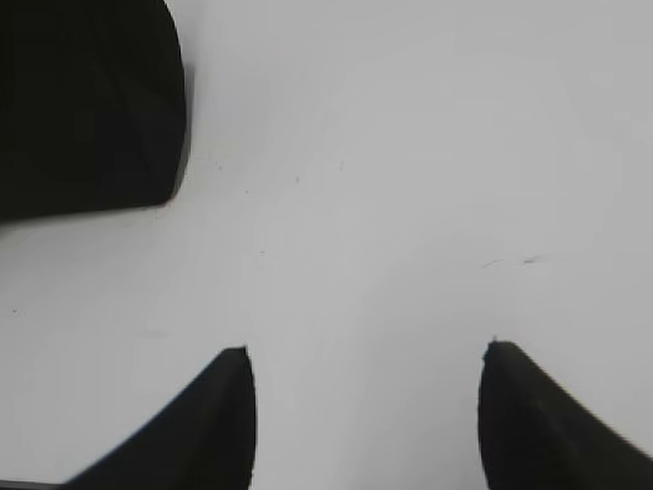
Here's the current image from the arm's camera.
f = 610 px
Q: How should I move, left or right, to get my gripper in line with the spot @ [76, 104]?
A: left
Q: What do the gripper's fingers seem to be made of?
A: Black plastic or rubber, by the look of them.
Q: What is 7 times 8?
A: 56
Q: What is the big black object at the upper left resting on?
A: It appears to be resting on a white, slightly marked surface.
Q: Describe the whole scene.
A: The view looks onto a mostly bare white surface with a few small dark specks and scuff marks. A big black object is cut off at the upper left, and two dark gripper fingers reach in from the bottom corners.
